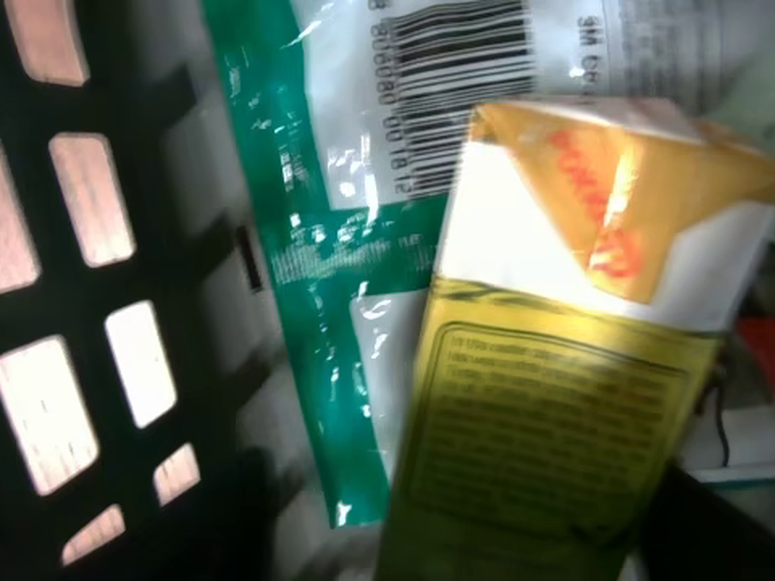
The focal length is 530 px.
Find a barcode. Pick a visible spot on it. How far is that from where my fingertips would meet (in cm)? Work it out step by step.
Where the fingertips would meet: at (441, 476), depth ≈ 9.5 cm
Barcode: at (459, 62), depth ≈ 10.3 cm
Forward = object depth − fingertip depth = 10.3 − 9.5 = 0.8 cm
Right of the fingertips ≈ 0.4 cm
Down from the fingertips ≈ -7.9 cm
Total distance = √(forward² + right² + down²) = √(0.8² + 0.4² + (-7.9)²) = 8.0 cm
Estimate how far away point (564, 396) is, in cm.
6.9
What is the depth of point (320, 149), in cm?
11.0
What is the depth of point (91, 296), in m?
0.100
